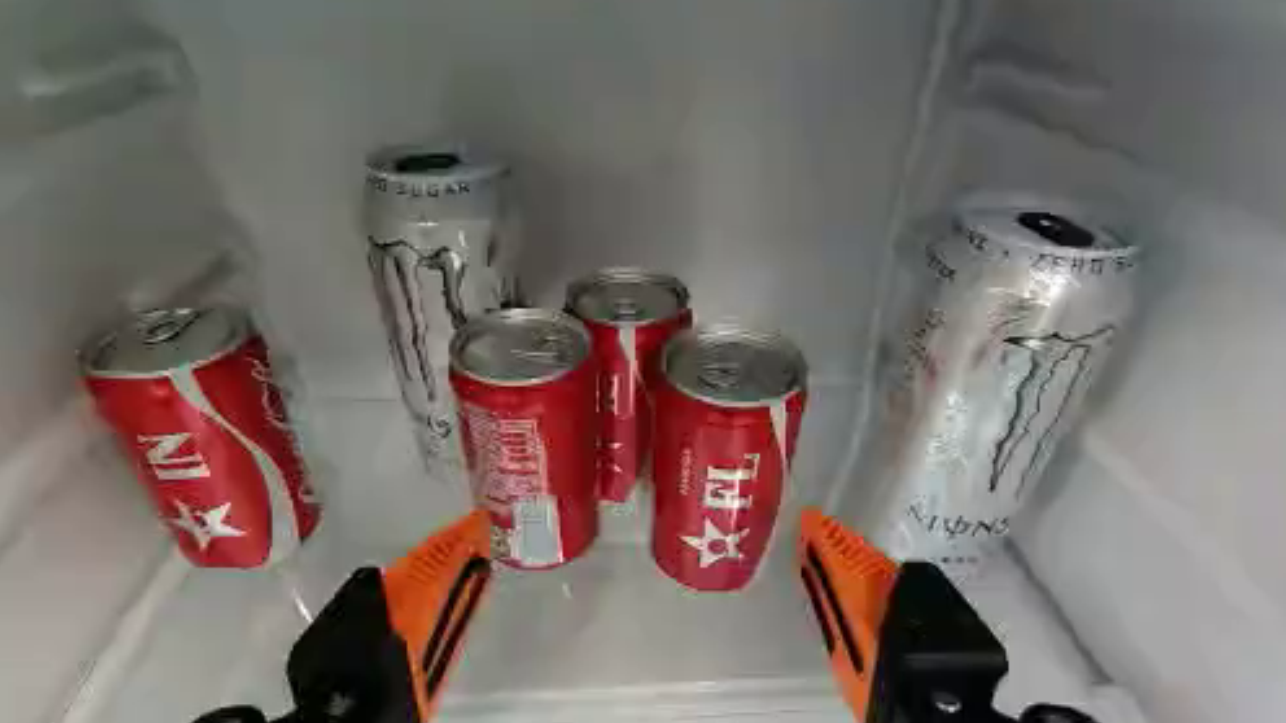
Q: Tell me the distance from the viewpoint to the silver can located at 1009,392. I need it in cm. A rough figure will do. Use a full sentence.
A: The depth of the silver can located at 1009,392 is 20 centimeters.
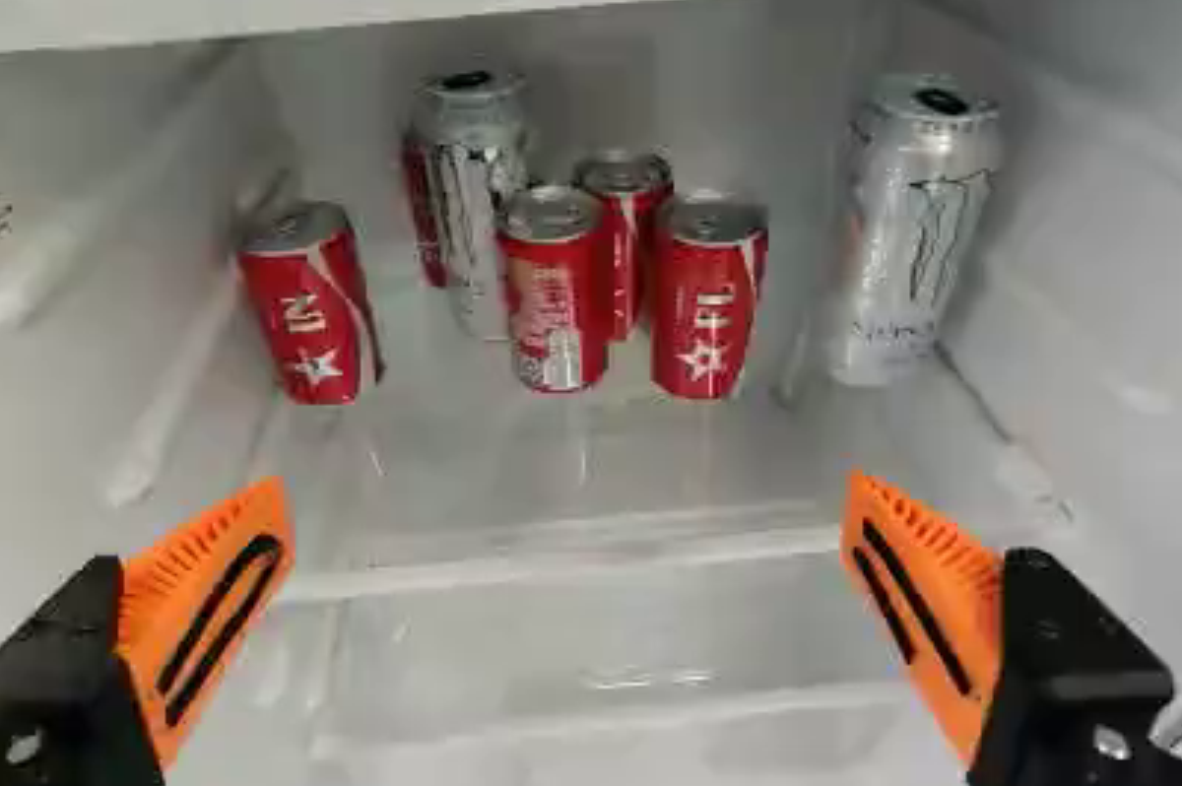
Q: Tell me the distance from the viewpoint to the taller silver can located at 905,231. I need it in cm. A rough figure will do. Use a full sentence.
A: The depth of the taller silver can located at 905,231 is 33 centimeters.
